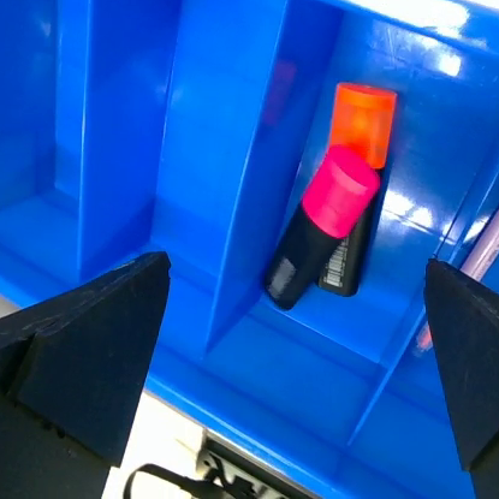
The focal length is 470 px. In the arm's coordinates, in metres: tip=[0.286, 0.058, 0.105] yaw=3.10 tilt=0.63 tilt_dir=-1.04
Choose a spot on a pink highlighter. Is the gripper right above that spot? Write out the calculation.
Pink highlighter: at (343, 186)
Spot straight below the gripper: (353, 206)
Offset right in the picture ≈ -0.004 m
Offset up in the picture ≈ 0.008 m
Picture right, in the arm's axes = (cos(yaw), sin(yaw)) = (cos(3.10), sin(3.10)) = (-0.999, 0.042)
Picture up, in the arm's axes = (-sin(yaw), cos(yaw)) = (-0.042, -0.999)
Move = offset right × picture right + offset up × picture up = -0.004 × (-0.999, 0.042) + 0.008 × (-0.042, -0.999) = (0.004, -0.008) m
Target = tip + move = (0.286, 0.058) + (0.004, -0.008) = (0.290, 0.050) m
Distance to move = √(0.004² + (-0.008)²) = 0.009 m
Lined up (within 0.02 m)? 0.009 < 0.02, so yes
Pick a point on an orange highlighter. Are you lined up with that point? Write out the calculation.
Orange highlighter: at (364, 108)
Spot straight below the gripper: (353, 206)
Offset right in the picture ≈ 0.000 m
Offset up in the picture ≈ 0.040 m
Picture right, in the arm's axes = (cos(yaw), sin(yaw)) = (cos(3.10), sin(3.10)) = (-0.999, 0.042)
Picture up, in the arm's axes = (-sin(yaw), cos(yaw)) = (-0.042, -0.999)
Move = offset right × picture right + offset up × picture up = 0.000 × (-0.999, 0.042) + 0.040 × (-0.042, -0.999) = (-0.002, -0.040) m
Target = tip + move = (0.286, 0.058) + (-0.002, -0.040) = (0.284, 0.018) m
Distance to move = √((-0.002)² + (-0.040)²) = 0.040 m
Lined up (within 0.02 m)? 0.040 ≥ 0.02, so no
